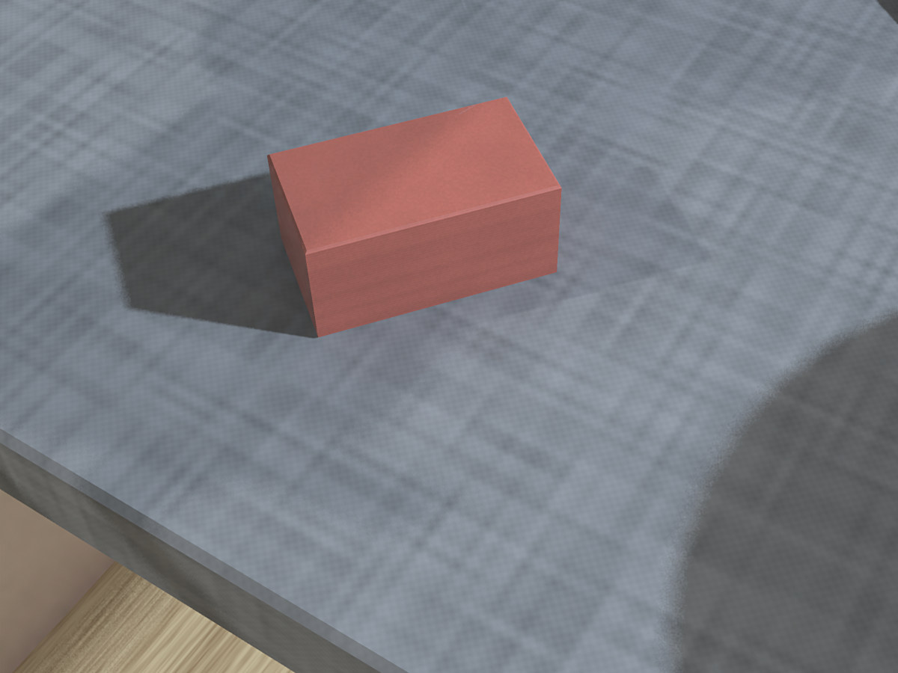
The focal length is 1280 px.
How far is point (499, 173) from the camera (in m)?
0.280
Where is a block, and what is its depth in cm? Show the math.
Pixel: (415, 214)
Opposite edges: (397, 123), (445, 302)
Span in pixels = √((445 - 397)² + (302 - 123)²) = 185 px
Real span ≈ 4.2 cm
Distance = focal length · real span / span in pixels = 1280 · 4.2 / 185 = 29.1 cm
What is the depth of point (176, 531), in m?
0.254
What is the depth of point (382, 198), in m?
0.275
